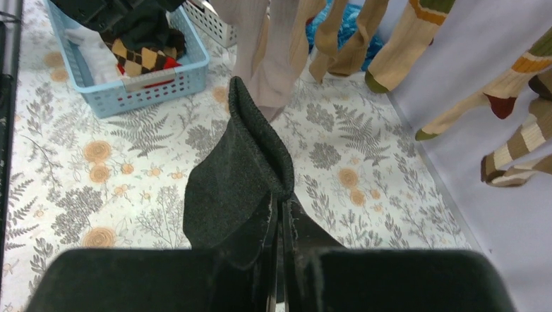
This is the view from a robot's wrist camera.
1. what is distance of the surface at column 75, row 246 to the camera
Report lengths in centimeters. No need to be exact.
Roughly 42 centimeters from the viewpoint.
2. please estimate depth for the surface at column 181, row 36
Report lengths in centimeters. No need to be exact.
Estimated at 60 centimeters.
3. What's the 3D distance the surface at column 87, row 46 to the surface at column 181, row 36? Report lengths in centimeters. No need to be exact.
Roughly 17 centimeters in a straight line.
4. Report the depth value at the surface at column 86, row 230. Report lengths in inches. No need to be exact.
Its depth is about 17 inches.
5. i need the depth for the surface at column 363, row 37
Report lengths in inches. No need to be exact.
22 inches.
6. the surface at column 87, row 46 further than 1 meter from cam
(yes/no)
no
